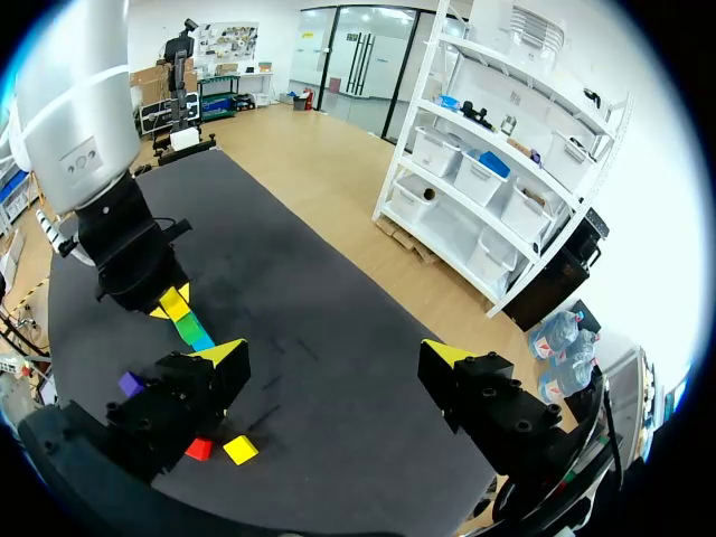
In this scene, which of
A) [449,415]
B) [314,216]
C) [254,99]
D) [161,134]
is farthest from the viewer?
[254,99]

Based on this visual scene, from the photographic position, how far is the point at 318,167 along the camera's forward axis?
216.1cm

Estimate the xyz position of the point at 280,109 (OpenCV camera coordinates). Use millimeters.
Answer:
(-1062, -2577, 3322)

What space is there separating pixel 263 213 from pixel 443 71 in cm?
295.9

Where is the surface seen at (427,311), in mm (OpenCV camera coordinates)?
(497, 298, 1303)

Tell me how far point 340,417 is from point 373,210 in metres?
1.71

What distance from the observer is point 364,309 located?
0.40 m

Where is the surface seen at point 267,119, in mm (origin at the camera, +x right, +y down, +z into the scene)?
(-1097, -2077, 2898)

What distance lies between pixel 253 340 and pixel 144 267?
20.3 cm

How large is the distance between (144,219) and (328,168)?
218.6 cm

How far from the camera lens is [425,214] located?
165.2 cm

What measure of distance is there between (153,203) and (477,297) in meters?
1.79

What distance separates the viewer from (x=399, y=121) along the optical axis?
9.193 feet

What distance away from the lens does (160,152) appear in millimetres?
1660

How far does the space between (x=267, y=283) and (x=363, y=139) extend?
3.10m

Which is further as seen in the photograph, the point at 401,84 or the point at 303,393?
the point at 401,84

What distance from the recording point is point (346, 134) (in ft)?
9.58

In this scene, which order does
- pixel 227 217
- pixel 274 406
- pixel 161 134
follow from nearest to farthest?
pixel 274 406
pixel 227 217
pixel 161 134

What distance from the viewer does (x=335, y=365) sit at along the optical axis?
327 mm

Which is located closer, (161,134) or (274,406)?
(274,406)

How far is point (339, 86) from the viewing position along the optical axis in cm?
299.1

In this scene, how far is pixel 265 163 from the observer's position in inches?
80.34

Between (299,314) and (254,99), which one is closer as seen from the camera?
(299,314)
